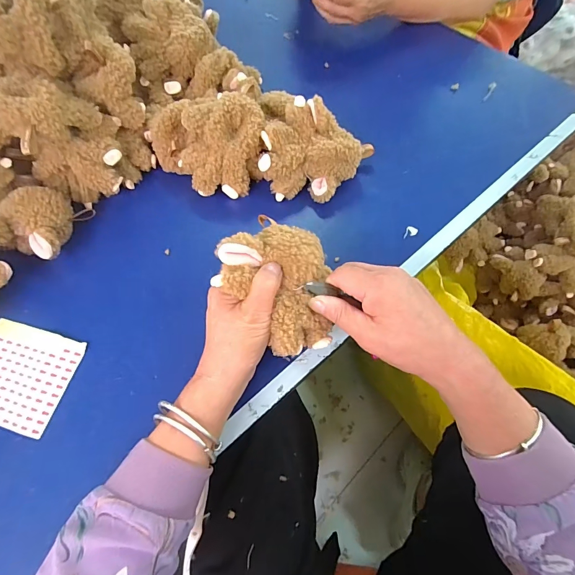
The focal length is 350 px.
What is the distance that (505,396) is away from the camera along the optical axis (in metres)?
0.269

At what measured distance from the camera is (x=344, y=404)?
0.855 metres

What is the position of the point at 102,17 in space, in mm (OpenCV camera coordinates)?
(-243, -355, 453)

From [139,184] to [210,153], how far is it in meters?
0.127

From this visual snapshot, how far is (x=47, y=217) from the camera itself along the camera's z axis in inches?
16.05

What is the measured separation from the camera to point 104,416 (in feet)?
1.147

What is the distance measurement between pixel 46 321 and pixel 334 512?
27.19 inches

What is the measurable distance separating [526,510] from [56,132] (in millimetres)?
573

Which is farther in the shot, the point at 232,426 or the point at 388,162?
the point at 388,162

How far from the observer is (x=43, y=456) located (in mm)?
339

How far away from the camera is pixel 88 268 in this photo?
0.427 meters

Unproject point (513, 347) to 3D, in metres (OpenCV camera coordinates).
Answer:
(0.323, 0.086, 0.492)

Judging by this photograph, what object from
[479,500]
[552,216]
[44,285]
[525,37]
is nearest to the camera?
[479,500]

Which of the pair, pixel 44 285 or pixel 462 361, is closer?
pixel 462 361

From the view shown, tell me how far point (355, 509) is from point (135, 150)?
2.655 feet

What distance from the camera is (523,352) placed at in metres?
0.485

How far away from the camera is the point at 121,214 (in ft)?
1.508

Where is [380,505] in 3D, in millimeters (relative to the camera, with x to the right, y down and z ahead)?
(200, 470, 746)

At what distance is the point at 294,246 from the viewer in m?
0.305

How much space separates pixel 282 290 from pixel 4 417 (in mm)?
319

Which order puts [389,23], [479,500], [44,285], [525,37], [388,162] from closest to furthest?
[479,500] < [44,285] < [388,162] < [389,23] < [525,37]

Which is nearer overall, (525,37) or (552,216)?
(552,216)

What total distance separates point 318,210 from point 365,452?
628 mm
